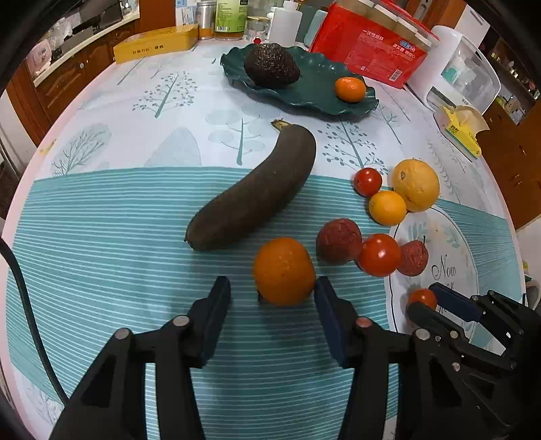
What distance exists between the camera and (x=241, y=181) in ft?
0.43

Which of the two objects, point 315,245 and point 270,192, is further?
point 315,245

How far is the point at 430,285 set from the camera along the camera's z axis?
140mm

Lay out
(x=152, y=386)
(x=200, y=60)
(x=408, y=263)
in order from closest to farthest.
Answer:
(x=152, y=386) → (x=408, y=263) → (x=200, y=60)

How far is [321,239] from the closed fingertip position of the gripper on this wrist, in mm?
45

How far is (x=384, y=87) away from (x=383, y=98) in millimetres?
83

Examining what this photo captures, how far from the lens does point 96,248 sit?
0.12 m

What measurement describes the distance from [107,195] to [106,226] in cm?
3.1

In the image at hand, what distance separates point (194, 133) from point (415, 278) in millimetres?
250

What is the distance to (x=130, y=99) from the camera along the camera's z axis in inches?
7.48

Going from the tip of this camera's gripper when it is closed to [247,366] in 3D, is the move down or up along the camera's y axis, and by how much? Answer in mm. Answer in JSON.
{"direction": "down", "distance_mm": 50}

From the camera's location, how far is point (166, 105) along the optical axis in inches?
7.44

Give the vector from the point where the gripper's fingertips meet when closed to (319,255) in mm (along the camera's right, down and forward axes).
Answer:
(36, -16, 16)

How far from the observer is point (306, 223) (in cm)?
15.6

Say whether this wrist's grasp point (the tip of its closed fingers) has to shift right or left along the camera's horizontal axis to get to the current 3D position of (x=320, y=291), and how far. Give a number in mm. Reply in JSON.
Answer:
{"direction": "right", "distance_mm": 27}

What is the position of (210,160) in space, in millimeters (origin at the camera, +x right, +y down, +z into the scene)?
(-50, -58, 165)

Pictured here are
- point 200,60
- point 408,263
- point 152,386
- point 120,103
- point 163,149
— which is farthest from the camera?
point 200,60

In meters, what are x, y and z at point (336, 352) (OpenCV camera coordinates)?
(0.027, 0.049, 0.069)

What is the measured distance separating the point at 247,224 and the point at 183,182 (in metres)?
0.07

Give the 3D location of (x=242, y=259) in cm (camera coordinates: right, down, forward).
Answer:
(-1.8, 2.0, 13.7)

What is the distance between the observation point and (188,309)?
0.12 metres

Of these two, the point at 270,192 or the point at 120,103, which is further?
the point at 120,103

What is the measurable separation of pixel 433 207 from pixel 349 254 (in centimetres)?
17.1

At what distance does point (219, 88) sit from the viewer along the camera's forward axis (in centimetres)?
21.5

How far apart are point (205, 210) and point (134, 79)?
30.2 cm

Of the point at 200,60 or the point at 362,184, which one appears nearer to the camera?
the point at 362,184

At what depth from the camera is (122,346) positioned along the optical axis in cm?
5.5
